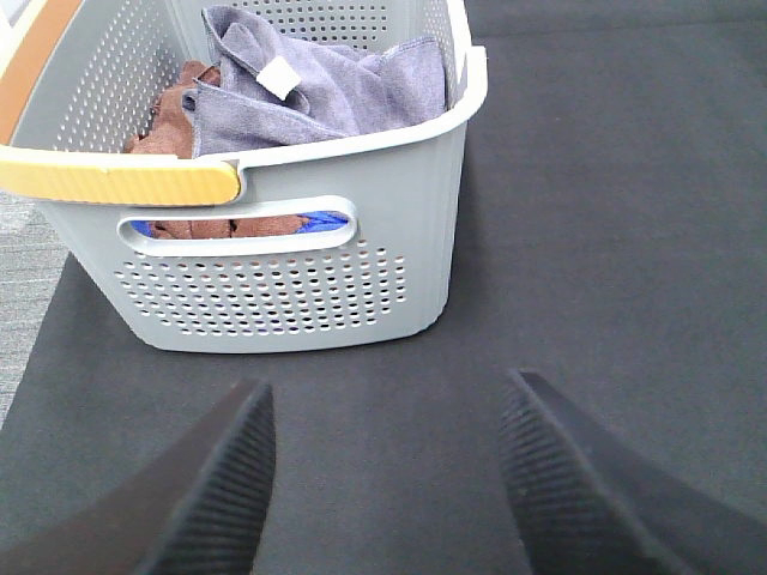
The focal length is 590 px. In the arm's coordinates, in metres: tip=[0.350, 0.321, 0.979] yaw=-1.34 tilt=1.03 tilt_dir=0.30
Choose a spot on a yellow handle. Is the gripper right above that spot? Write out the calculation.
Yellow handle: pixel (120, 181)
Spot straight below the gripper: below the image
Error right in the image ≈ -0.123 m
Error up in the image ≈ 0.143 m
Image right, in the arm's axes = (cos(yaw), sin(yaw)) = (cos(-1.34), sin(-1.34)) = (0.229, -0.973)
Image up, in the arm's axes = (-sin(yaw), cos(yaw)) = (0.973, 0.229)
Move = error right · image right + error up · image up = -0.123 · (0.229, -0.973) + 0.143 · (0.973, 0.229) = (0.111, 0.152) m
Target = tip + move = (0.350, 0.321) + (0.111, 0.152) = (0.461, 0.473) m
Distance to move = √(0.111² + 0.152²) = 0.188 m
Lined up (within 0.02 m)? 0.188 ≥ 0.02, so no
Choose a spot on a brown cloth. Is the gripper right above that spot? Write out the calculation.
Brown cloth: pixel (168, 114)
Spot straight below the gripper: below the image
Error right in the image ≈ -0.191 m
Error up in the image ≈ 0.345 m
Image right, in the arm's axes = (cos(yaw), sin(yaw)) = (cos(-1.34), sin(-1.34)) = (0.229, -0.973)
Image up, in the arm's axes = (-sin(yaw), cos(yaw)) = (0.973, 0.229)
Move = error right · image right + error up · image up = -0.191 · (0.229, -0.973) + 0.345 · (0.973, 0.229) = (0.292, 0.265) m
Target = tip + move = (0.350, 0.321) + (0.292, 0.265) = (0.642, 0.586) m
Distance to move = √(0.292² + 0.265²) = 0.394 m
Lined up (within 0.02 m)? 0.394 ≥ 0.02, so no
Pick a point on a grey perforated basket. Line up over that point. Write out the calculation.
Grey perforated basket: pixel (300, 300)
Spot straight below the gripper: below the image
Error right in the image ≈ -0.063 m
Error up in the image ≈ 0.151 m
Image right, in the arm's axes = (cos(yaw), sin(yaw)) = (cos(-1.34), sin(-1.34)) = (0.229, -0.973)
Image up, in the arm's axes = (-sin(yaw), cos(yaw)) = (0.973, 0.229)
Move = error right · image right + error up · image up = -0.063 · (0.229, -0.973) + 0.151 · (0.973, 0.229) = (0.132, 0.096) m
Target = tip + move = (0.350, 0.321) + (0.132, 0.096) = (0.482, 0.417) m
Distance to move = √(0.132² + 0.096²) = 0.163 m
Lined up before moving (within 0.02 m)? 0.163 ≥ 0.02, so no
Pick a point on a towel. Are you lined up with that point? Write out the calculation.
Towel: pixel (325, 85)
Spot straight below the gripper: below the image
Error right in the image ≈ -0.059 m
Error up in the image ≈ 0.349 m
Image right, in the arm's axes = (cos(yaw), sin(yaw)) = (cos(-1.34), sin(-1.34)) = (0.229, -0.973)
Image up, in the arm's axes = (-sin(yaw), cos(yaw)) = (0.973, 0.229)
Move = error right · image right + error up · image up = -0.059 · (0.229, -0.973) + 0.349 · (0.973, 0.229) = (0.326, 0.137) m
Target = tip + move = (0.350, 0.321) + (0.326, 0.137) = (0.676, 0.458) m
Distance to move = √(0.326² + 0.137²) = 0.354 m
Lined up (within 0.02 m)? 0.354 ≥ 0.02, so no
